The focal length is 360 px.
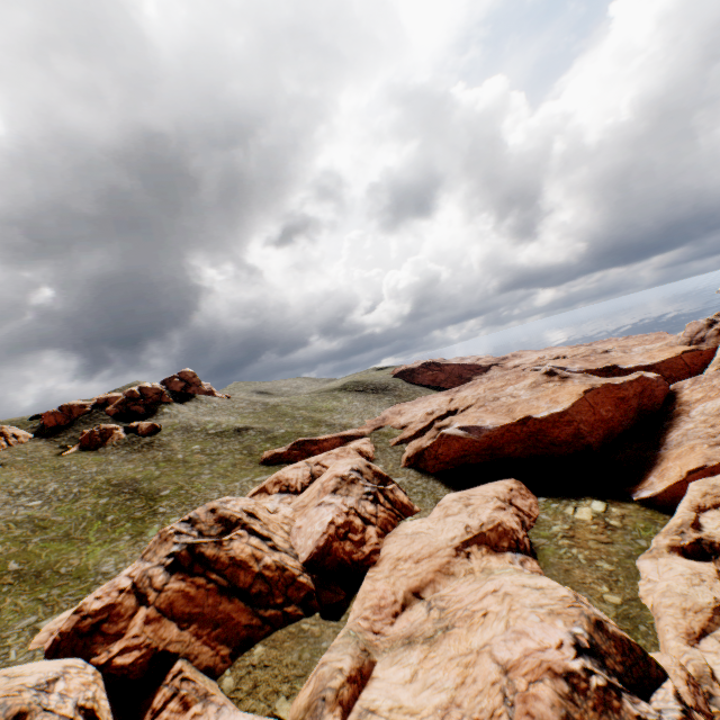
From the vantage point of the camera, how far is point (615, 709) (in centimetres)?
1497

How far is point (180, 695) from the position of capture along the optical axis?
822 inches

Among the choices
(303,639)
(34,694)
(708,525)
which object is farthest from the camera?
(708,525)

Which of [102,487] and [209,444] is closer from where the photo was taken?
[102,487]

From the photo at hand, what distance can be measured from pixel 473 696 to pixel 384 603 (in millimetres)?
9879

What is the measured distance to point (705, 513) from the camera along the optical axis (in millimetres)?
30797

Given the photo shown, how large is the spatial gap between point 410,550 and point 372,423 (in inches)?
1434

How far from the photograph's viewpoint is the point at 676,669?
19.0m

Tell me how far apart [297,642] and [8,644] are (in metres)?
20.9

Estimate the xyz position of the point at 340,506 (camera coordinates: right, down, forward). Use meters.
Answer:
(-1.89, 14.11, 34.59)

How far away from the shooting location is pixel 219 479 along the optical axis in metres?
49.8

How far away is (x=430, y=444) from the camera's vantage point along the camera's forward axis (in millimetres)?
49688

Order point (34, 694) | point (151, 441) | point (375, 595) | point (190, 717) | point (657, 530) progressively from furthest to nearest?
point (151, 441) > point (657, 530) > point (375, 595) > point (190, 717) > point (34, 694)

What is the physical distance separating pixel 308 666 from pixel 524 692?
44.9 feet

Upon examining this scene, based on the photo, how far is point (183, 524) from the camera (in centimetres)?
3073

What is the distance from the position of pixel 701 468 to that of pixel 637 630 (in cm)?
1959

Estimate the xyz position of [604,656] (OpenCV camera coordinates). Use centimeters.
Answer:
(1181, 1431, 1738)

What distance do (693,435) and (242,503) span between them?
51.2 m

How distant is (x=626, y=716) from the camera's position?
14.8 metres

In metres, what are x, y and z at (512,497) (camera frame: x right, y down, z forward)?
(16.17, 14.62, 38.19)

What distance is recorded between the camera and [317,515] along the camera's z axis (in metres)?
34.5

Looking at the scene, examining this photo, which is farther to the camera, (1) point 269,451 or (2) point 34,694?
(1) point 269,451

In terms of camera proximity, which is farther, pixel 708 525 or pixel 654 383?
pixel 654 383
